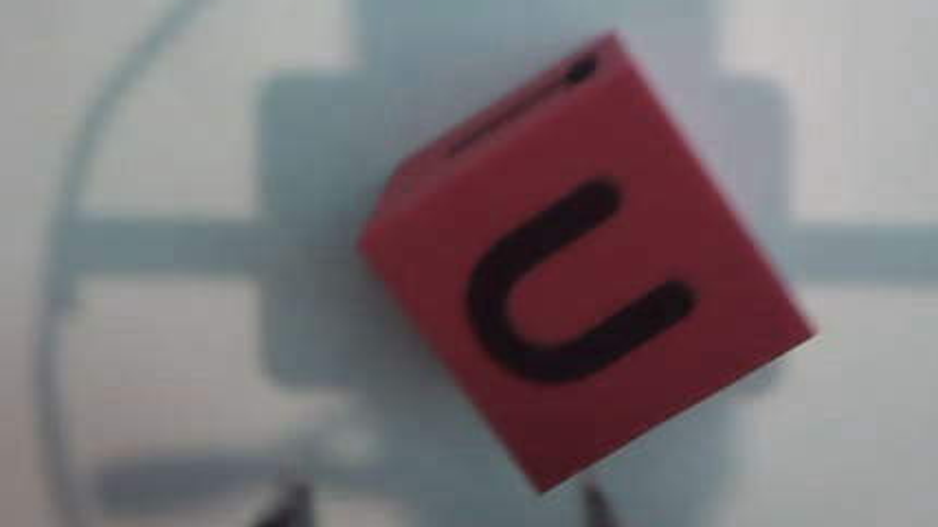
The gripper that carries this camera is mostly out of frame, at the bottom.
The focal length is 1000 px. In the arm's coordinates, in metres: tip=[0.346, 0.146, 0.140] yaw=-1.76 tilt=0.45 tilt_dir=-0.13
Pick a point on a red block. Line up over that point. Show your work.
Red block: pixel (556, 242)
Going straight down, the gripper lands at: (495, 326)
Gap right in the picture ~ 0.010 m
Gap up in the picture ~ 0.013 m
Picture right, in the arm's axes = (cos(yaw), sin(yaw)) = (cos(-1.76), sin(-1.76)) = (-0.188, -0.982)
Picture up, in the arm's axes = (-sin(yaw), cos(yaw)) = (0.982, -0.188)
Move = gap right * picture right + gap up * picture up = 0.010 * (-0.188, -0.982) + 0.013 * (0.982, -0.188) = (0.011, -0.012) m
New position = tip + move = (0.346, 0.146) + (0.011, -0.012) = (0.357, 0.134) m
Length of the move = sqrt(0.011**2 + (-0.012)**2) = 0.016 m
Lined up before moving (within 0.02 m)? 0.016 < 0.02, so yes
